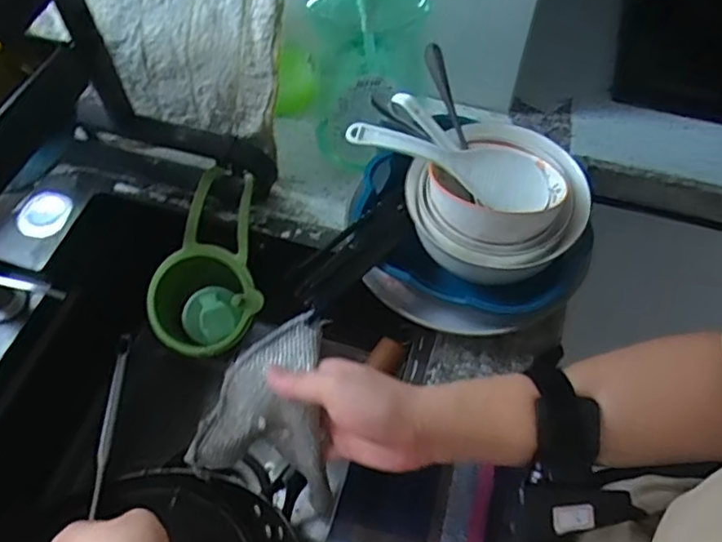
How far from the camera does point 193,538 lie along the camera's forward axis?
62.1 cm

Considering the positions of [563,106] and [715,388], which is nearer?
[715,388]

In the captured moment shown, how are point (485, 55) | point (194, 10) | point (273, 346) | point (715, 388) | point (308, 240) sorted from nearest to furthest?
1. point (715, 388)
2. point (273, 346)
3. point (194, 10)
4. point (308, 240)
5. point (485, 55)

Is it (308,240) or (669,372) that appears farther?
(308,240)

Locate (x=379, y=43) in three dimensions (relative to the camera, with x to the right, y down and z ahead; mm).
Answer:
(17, -203, 532)

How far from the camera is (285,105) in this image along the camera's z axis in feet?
2.23

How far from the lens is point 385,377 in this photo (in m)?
0.37

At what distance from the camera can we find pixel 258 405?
0.41 metres

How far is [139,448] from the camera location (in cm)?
81.3

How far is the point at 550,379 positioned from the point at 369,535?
0.634ft

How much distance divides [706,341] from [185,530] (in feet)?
1.70

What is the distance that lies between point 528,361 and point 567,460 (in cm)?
17.6

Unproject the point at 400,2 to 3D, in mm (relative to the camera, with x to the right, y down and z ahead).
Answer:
(34, -230, 508)

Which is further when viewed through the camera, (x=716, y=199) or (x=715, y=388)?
(x=716, y=199)

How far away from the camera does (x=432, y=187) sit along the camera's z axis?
1.552ft

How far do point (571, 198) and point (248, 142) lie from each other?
300 mm

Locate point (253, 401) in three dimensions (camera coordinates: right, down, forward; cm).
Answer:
(-7.2, 8.8, 41.2)

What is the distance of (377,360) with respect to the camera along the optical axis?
0.70 m

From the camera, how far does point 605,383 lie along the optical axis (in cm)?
35.1

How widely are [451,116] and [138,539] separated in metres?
0.39

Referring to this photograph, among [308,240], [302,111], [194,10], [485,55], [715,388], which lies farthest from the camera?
[485,55]

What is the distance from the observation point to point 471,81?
0.84 m

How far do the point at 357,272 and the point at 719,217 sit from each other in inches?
16.99
